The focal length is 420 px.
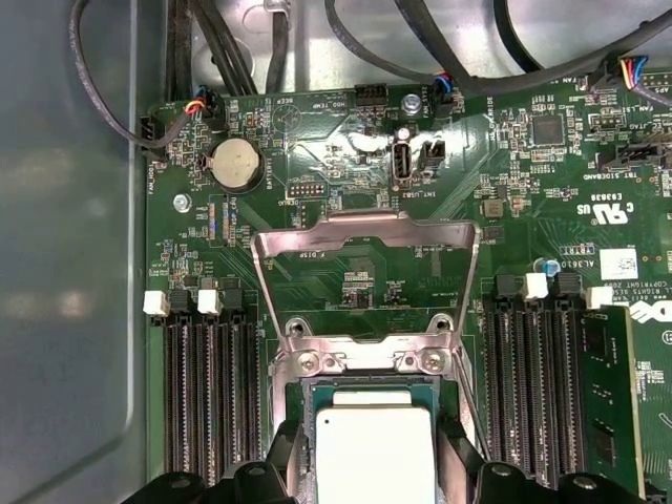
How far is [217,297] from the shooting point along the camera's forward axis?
0.15m

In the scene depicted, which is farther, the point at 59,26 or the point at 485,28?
the point at 485,28

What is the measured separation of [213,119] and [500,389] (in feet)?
0.49

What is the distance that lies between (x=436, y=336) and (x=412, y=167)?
65 millimetres

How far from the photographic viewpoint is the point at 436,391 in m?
0.15

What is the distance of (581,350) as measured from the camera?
0.15 m

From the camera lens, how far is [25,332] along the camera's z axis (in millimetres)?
114

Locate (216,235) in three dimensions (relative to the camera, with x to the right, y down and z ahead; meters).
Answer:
(-0.048, -0.009, 0.168)

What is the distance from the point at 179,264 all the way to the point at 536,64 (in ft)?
0.54

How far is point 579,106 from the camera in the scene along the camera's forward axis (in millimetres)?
159

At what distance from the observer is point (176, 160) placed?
17.2cm

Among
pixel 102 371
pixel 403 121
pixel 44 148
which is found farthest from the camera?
pixel 403 121

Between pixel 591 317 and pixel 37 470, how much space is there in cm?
17.7

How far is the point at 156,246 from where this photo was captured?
0.558 ft

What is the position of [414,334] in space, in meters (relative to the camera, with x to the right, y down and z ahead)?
(0.029, 0.028, 0.151)

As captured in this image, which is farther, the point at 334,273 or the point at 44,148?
the point at 334,273

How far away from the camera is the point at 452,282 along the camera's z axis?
0.16 m
